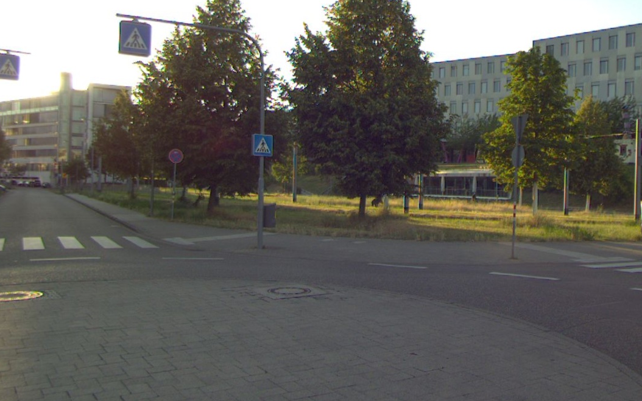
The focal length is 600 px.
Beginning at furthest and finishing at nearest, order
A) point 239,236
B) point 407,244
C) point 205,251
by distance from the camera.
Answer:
point 239,236 > point 407,244 > point 205,251

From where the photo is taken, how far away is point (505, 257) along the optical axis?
50.1 ft

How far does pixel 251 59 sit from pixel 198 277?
21.6 meters

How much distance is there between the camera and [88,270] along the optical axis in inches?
471

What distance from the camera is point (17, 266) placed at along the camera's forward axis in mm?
12404

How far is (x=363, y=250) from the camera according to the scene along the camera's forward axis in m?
16.4

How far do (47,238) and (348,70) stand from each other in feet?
40.0

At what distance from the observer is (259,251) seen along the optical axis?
54.1 feet

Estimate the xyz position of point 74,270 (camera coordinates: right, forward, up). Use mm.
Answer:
(-4679, 11852, -1281)

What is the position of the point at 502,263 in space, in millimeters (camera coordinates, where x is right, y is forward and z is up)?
(4285, 13904, -1434)

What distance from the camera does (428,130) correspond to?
22.7 meters

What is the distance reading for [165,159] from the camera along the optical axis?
28.7m

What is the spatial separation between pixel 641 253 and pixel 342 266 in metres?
9.25

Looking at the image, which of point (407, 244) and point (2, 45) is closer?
point (407, 244)

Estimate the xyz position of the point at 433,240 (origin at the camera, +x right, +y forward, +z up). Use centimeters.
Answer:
(351, 1853, -120)

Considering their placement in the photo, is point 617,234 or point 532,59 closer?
point 617,234

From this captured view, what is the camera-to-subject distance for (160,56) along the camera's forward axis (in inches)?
1146

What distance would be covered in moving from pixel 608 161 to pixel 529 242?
128 feet

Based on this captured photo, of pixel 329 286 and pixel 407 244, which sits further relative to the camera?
pixel 407 244

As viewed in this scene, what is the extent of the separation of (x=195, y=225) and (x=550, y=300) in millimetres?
16772

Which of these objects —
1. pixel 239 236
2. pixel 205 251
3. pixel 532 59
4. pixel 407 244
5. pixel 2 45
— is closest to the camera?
pixel 205 251

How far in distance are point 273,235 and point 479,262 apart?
792 centimetres

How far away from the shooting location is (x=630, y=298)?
8910 millimetres
